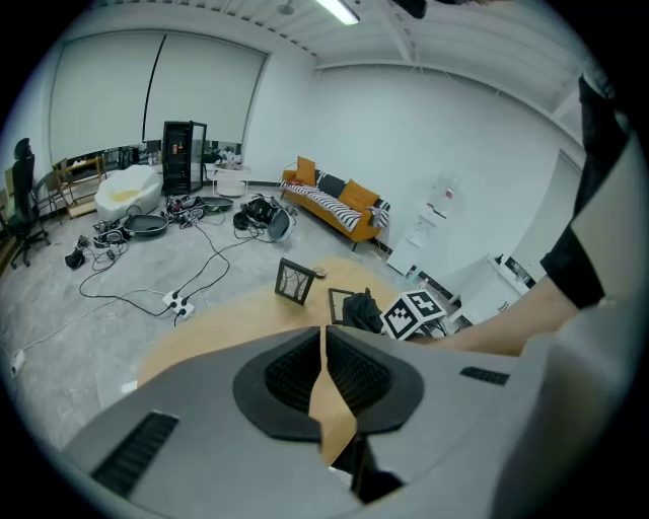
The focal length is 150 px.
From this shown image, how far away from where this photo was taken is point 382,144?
1.755 metres

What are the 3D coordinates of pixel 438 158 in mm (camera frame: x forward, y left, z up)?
(1384, -1382, 1182)

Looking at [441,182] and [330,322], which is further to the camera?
[441,182]

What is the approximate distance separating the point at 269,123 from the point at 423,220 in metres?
2.919

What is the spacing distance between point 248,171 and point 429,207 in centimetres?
251.0

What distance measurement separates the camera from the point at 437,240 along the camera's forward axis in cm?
166.7

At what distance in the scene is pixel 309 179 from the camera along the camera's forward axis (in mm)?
2475

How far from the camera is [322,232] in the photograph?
2033 mm

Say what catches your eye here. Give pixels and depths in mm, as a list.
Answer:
- umbrella [360,310]: 341 mm

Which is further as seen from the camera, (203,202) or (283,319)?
(203,202)

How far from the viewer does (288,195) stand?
2341 mm

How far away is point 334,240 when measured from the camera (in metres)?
1.946

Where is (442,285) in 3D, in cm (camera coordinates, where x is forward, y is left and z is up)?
(173.5, -160.6, -37.8)

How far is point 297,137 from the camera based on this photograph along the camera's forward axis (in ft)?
8.485

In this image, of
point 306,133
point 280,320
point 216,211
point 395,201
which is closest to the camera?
point 280,320

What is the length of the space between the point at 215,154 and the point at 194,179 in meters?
0.634

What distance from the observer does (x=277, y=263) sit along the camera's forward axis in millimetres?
1292

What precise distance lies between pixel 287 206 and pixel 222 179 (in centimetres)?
107.4
